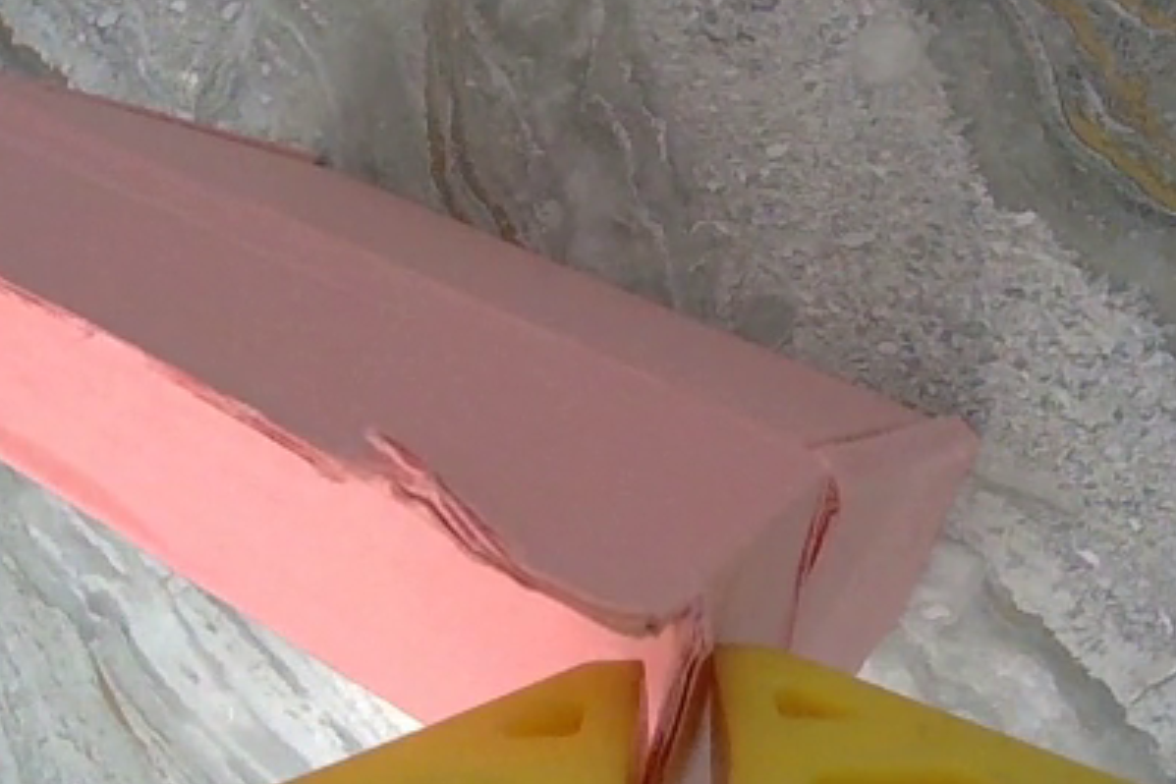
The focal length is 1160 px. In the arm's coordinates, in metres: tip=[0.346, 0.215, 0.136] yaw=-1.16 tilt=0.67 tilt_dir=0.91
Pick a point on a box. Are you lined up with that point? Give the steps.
Box: pixel (313, 349)
Where the gripper would land, going straight down: (680, 708)
Error right in the image ≈ -0.042 m
Error up in the image ≈ 0.031 m
Image right, in the arm's axes = (cos(yaw), sin(yaw)) = (cos(-1.16), sin(-1.16)) = (0.399, -0.917)
Image up, in the arm's axes = (-sin(yaw), cos(yaw)) = (0.917, 0.399)
Move = error right * image right + error up * image up = -0.042 * (0.399, -0.917) + 0.031 * (0.917, 0.399) = (0.012, 0.051) m
New position = tip + move = (0.346, 0.215) + (0.012, 0.051) = (0.358, 0.266) m
Length of the move = sqrt(0.012^2 + 0.051^2) = 0.052 m
Lined up (within 0.02 m)? 0.052 >= 0.02, so no
